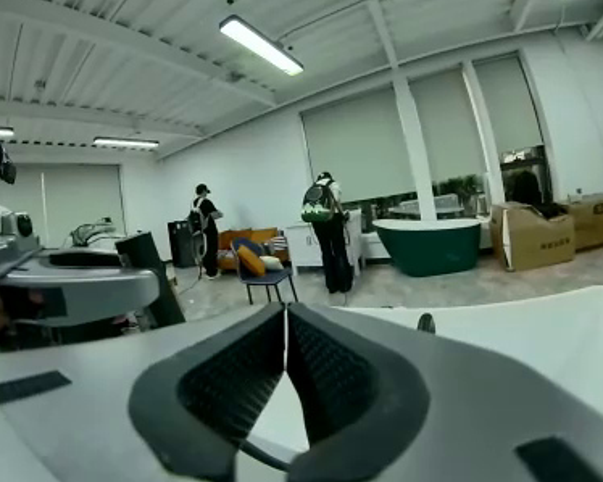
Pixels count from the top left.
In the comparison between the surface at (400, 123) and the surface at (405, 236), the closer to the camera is the surface at (405, 236).
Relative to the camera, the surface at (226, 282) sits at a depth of 3.5 meters.
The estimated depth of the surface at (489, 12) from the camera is 1.6 meters.
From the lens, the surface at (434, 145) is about 2.8 meters away.
